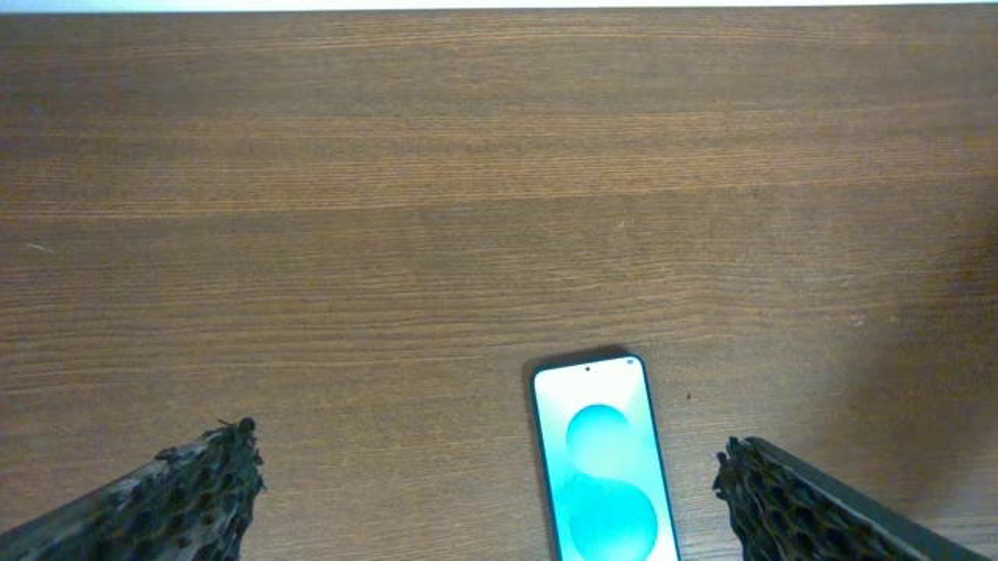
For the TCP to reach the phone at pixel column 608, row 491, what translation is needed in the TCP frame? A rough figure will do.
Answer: It's 7 centimeters right, 19 centimeters down and 16 centimeters forward.
